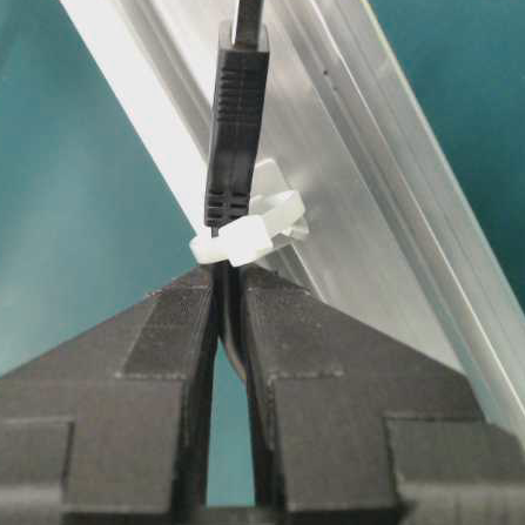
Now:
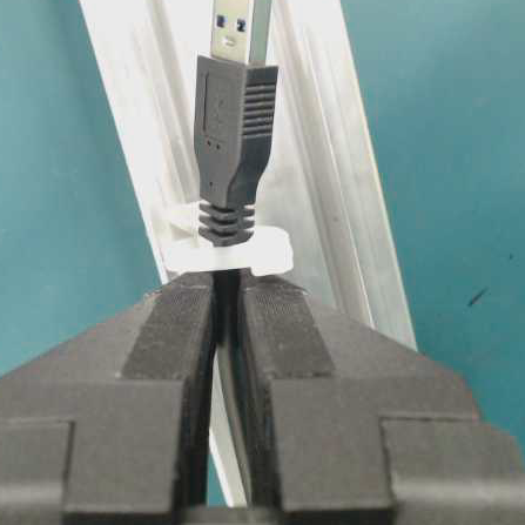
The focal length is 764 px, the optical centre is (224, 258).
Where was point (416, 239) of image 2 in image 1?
out of view
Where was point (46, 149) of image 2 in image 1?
out of view
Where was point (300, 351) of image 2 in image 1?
on the gripper
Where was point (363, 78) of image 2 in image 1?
out of view
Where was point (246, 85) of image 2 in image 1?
moved
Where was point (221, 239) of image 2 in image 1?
moved
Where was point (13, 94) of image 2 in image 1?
out of view
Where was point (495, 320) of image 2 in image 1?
out of view
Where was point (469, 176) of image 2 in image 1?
out of view
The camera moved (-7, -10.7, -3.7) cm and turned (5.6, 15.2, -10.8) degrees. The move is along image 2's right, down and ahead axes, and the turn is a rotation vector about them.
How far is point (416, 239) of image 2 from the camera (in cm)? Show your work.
In image 1: out of view, so can't triangulate
Depth ≈ 22.6 cm
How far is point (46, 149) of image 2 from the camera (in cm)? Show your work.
In image 1: out of view, so can't triangulate
Depth ≈ 20.9 cm
